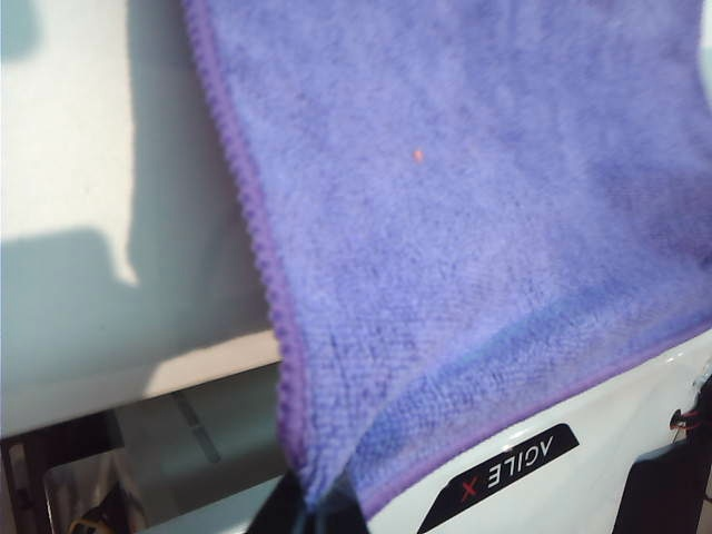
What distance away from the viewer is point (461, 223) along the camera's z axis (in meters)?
0.196

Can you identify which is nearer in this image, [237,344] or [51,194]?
[51,194]

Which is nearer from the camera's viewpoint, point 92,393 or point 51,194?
point 51,194

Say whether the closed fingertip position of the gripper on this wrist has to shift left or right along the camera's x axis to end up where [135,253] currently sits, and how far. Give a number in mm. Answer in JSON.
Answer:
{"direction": "left", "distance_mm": 60}

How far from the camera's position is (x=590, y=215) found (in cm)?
24.1

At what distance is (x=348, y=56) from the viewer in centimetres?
16.2

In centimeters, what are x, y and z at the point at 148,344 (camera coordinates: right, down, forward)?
(-7.0, 2.4, 16.3)

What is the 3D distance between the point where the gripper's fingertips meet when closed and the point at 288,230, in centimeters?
7.7

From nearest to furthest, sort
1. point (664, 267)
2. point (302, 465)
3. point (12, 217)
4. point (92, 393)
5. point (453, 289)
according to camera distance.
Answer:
point (302, 465) → point (12, 217) → point (92, 393) → point (453, 289) → point (664, 267)

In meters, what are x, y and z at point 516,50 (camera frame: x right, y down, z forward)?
(0.062, -0.090, 0.209)

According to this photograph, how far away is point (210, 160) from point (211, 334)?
0.059m

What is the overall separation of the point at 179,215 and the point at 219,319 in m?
0.039

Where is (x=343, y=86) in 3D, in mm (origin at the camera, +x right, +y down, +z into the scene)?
(-7, -59, 164)

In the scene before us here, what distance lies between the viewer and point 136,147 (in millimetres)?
145

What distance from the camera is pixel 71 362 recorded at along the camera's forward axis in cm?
15.1

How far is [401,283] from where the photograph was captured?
16.7 centimetres

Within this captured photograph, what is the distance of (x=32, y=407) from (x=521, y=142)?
20.4 cm

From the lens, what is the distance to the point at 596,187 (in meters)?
0.248

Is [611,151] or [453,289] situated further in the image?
[611,151]

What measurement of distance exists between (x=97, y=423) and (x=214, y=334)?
46 mm

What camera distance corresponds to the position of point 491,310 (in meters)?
0.187

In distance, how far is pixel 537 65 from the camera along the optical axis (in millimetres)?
220

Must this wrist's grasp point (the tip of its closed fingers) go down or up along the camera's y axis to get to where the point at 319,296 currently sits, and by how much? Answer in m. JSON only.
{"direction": "up", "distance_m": 0.030}

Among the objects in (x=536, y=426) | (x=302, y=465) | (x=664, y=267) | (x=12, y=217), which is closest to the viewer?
(x=302, y=465)

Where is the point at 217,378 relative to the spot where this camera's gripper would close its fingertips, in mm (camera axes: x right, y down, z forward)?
(-44, 2, 87)

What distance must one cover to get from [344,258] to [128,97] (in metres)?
0.076

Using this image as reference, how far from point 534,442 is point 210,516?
0.206 m
